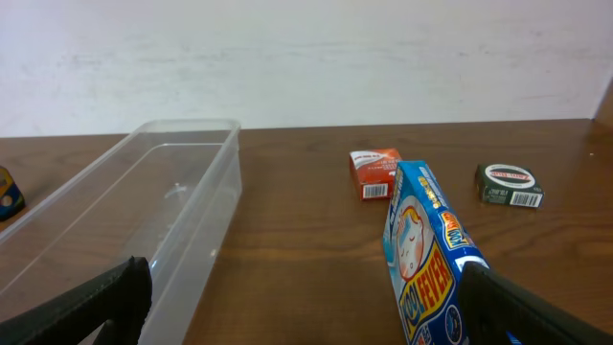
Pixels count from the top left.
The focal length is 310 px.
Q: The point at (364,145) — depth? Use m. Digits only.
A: 0.545
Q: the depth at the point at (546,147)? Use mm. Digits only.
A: 511
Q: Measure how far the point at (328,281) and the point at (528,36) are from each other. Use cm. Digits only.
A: 55.1
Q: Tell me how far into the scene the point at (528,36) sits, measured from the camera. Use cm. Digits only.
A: 53.4
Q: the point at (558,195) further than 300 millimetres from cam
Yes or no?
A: Yes.
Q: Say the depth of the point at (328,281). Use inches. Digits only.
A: 11.8
